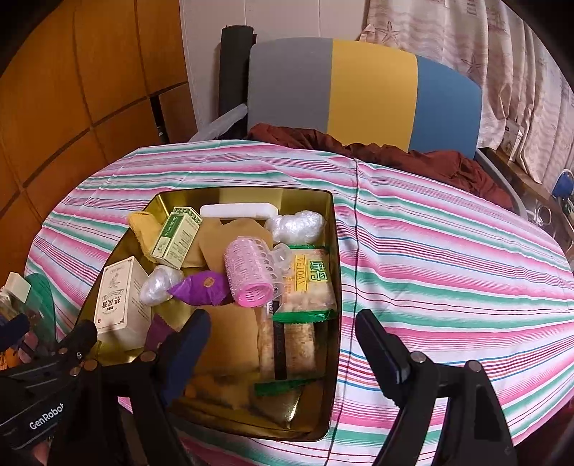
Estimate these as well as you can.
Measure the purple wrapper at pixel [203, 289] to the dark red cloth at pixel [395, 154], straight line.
roughly 48 cm
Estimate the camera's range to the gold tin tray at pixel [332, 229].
roughly 24 cm
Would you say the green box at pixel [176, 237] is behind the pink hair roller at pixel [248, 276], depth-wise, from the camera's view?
yes
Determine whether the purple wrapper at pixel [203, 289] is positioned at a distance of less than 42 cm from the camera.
yes
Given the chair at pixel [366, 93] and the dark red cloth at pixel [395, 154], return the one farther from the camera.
the chair
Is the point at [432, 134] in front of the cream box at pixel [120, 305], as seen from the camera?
no
